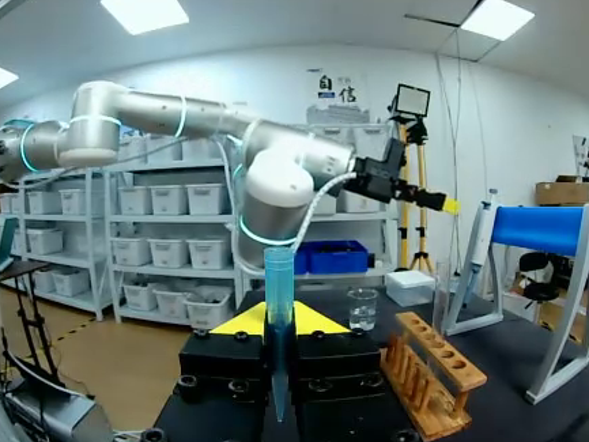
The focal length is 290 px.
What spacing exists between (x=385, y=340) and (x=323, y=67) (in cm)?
262.7

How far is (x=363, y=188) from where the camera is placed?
465mm

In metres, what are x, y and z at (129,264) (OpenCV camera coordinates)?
(-1.350, 0.381, 2.078)

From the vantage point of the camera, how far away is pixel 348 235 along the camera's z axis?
2587 mm

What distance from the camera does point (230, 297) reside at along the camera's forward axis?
7.102 feet

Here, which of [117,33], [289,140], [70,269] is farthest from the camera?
[70,269]

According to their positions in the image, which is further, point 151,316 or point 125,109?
point 151,316

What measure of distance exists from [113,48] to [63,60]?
0.711 m

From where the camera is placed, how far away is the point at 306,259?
79.18 inches

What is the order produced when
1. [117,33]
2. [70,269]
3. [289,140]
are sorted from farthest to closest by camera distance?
[70,269] > [117,33] > [289,140]

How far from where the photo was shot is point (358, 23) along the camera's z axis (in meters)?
2.099

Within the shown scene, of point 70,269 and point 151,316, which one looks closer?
point 151,316

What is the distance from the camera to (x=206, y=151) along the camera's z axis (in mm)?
2039

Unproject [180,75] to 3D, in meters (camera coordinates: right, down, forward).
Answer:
(-1.172, -1.487, 2.514)

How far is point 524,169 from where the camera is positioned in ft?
8.369

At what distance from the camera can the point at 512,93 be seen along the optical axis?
2507 millimetres

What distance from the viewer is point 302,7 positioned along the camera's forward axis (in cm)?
188.5

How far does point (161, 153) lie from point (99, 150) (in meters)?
1.762

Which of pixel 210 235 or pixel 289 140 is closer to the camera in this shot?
pixel 289 140

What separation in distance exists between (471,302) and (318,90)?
7.793 ft

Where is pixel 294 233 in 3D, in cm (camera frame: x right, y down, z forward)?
(0.0, 1.8, 41.7)

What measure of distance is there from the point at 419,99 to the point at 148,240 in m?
2.316

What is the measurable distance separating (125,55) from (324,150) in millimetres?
3043
